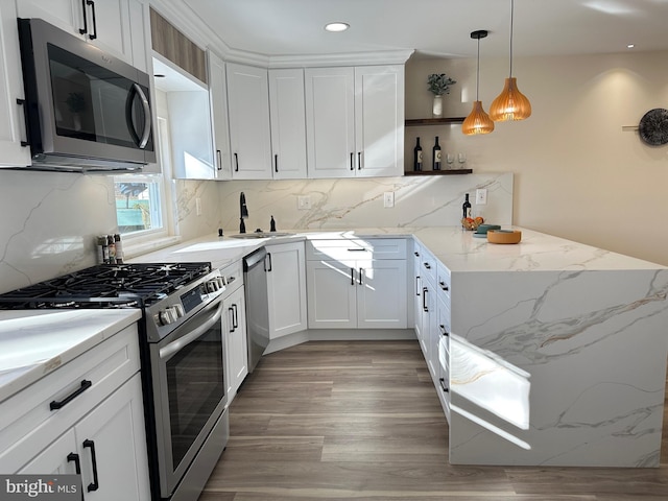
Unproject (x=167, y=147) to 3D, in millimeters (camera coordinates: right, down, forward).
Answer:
(-1245, -769, 3357)

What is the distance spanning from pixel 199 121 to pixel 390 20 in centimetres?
155

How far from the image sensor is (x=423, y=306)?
3102 millimetres

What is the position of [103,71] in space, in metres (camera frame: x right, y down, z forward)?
(-0.87, -0.68, 1.71)

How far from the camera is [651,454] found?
2041 mm

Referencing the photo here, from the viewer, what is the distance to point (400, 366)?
128 inches

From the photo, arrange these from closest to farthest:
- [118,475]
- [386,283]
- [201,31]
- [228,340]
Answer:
[118,475]
[228,340]
[201,31]
[386,283]

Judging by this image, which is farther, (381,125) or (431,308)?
(381,125)

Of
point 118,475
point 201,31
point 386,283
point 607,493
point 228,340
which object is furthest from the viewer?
point 386,283

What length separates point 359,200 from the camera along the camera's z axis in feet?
13.9

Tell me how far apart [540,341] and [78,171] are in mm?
2279

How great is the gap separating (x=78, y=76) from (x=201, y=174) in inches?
71.9

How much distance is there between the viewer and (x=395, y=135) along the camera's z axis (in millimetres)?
3844

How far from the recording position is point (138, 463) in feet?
4.81

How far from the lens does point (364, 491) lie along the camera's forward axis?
1.94 m

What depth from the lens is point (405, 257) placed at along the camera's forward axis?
12.2 feet

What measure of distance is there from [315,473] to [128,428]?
0.98 m

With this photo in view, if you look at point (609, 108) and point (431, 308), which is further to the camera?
point (609, 108)

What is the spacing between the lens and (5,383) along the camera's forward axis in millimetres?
899

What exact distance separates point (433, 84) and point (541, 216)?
1556mm

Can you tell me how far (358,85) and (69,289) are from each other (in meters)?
2.88

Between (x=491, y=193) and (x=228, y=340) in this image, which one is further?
(x=491, y=193)

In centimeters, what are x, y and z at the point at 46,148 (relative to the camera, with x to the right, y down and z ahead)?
(-91, -32, 142)
